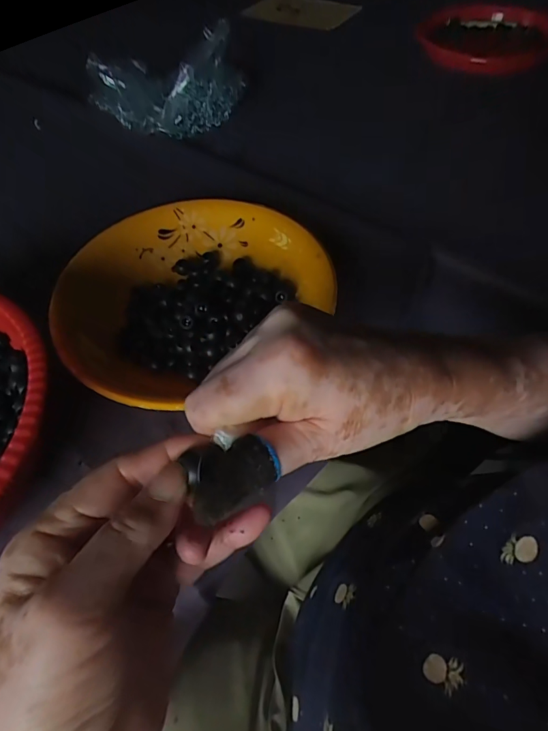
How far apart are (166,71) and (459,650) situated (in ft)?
2.49

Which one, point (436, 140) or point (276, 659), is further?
point (436, 140)

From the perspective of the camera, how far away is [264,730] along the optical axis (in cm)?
31.2

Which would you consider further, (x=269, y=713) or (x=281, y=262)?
(x=281, y=262)

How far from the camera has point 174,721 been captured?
13.00 inches

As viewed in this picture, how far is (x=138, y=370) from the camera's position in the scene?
356 millimetres

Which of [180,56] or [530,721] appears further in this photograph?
[180,56]

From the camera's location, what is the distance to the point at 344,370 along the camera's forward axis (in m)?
0.17

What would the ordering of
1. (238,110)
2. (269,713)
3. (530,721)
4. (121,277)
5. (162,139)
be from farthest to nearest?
(238,110), (162,139), (121,277), (269,713), (530,721)

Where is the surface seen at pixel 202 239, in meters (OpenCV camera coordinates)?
(-0.075, -0.131, 0.455)

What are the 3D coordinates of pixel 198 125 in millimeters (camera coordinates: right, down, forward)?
(-105, -335, 613)

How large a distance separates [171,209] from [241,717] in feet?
1.46

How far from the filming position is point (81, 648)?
0.418 ft

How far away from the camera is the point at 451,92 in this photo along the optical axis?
0.61 m

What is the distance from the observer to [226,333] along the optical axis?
1.199 ft

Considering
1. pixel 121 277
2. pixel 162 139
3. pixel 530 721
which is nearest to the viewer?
pixel 530 721

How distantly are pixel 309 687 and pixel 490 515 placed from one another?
172 millimetres

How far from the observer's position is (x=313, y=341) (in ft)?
0.57

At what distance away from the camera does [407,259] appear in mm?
475

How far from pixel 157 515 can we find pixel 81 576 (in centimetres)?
3.0

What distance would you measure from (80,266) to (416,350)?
32.1 cm

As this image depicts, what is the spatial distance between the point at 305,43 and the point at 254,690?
1.00m

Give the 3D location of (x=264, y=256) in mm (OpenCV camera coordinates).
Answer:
(-10, -110, 442)
